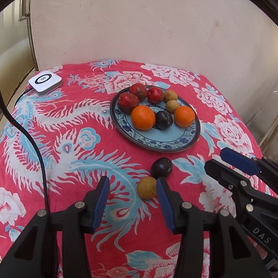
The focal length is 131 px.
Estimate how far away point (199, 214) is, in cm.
6.4
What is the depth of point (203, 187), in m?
0.152
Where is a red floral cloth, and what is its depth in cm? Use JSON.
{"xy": [56, 132], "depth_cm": 16.4}
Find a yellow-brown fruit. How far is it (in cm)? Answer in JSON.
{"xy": [147, 187], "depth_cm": 12.4}
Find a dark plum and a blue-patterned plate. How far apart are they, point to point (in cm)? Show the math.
Dark plum: pixel (164, 120), depth ≈ 17.5 cm
Blue-patterned plate: pixel (158, 141), depth ≈ 17.8 cm
Difference across the image ≈ 2.9 cm
Depth difference = 17.8 − 17.5 = 0.3 cm
Straight-line distance = √(difference across the image² + depth difference²) = √(2.9² + 0.3²) = 2.9 cm
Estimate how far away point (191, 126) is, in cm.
20.1
